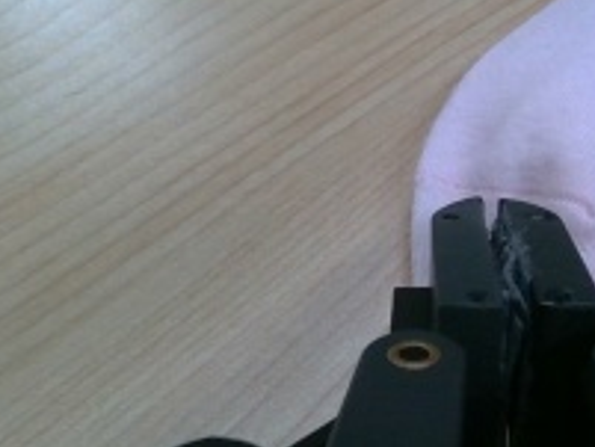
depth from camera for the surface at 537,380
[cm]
7.2 centimetres or so.

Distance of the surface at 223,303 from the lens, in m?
Depth: 0.116 metres.

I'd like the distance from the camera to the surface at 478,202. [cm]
Somewhere near 9.4 centimetres.

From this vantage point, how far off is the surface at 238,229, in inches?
About 4.9 inches from the camera.

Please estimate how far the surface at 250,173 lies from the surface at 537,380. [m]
Close to 0.075 metres.

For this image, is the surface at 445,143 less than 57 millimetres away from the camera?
Nope.

